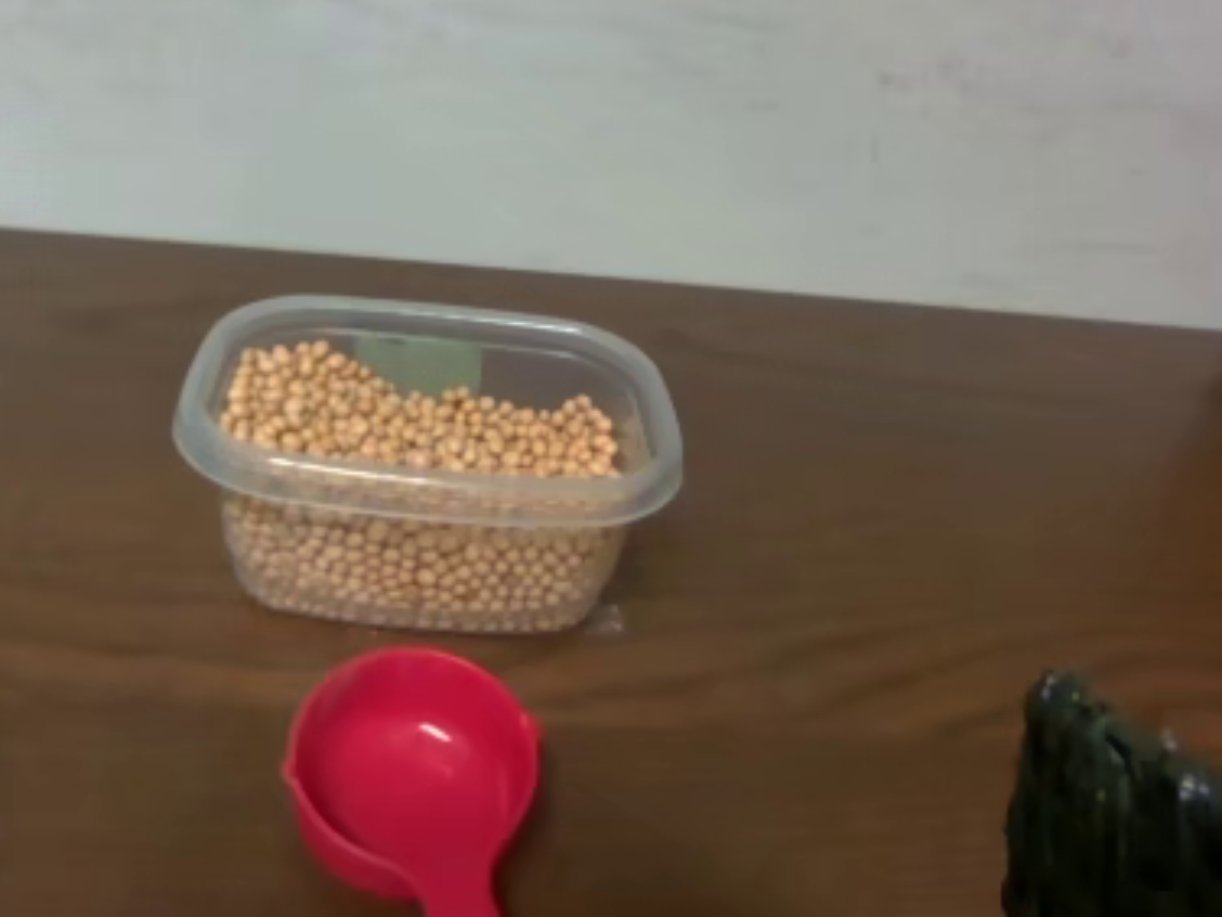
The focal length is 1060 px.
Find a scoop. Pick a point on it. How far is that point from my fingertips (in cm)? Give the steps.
Where the fingertips would meet: at (468, 817), depth ~ 9.5 cm
Scoop: at (411, 749), depth ~ 28.9 cm
Forward = object depth - fingertip depth = 28.9 - 9.5 = 19.4 cm
Right of the fingertips ~ -1.6 cm
Down from the fingertips ~ 5.3 cm
Total distance = sqrt(forward**2 + right**2 + down**2) = sqrt(19.4**2 + (-1.6)**2 + 5.3**2) = 20.2 cm
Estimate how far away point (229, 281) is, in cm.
57.0
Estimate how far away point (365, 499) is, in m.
0.31
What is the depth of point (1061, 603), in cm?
39.7
